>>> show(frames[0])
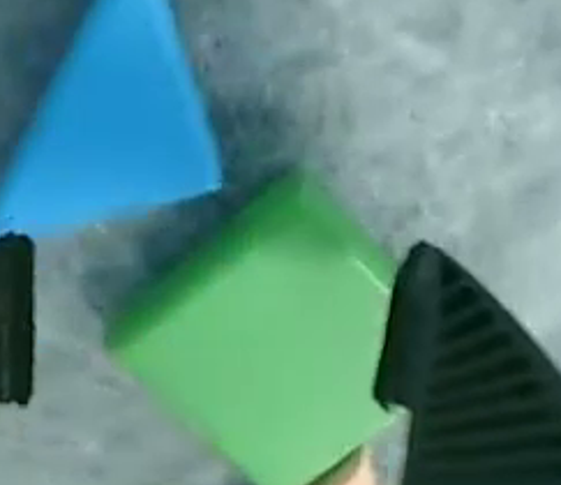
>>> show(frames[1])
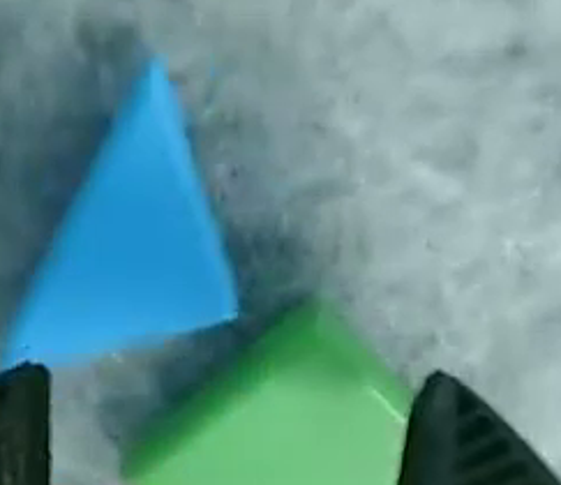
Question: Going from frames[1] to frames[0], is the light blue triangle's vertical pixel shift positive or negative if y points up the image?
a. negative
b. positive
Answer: b. positive

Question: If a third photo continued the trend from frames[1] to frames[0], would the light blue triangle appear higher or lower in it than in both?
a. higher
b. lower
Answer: a. higher

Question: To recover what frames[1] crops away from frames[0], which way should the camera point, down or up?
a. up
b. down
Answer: b. down

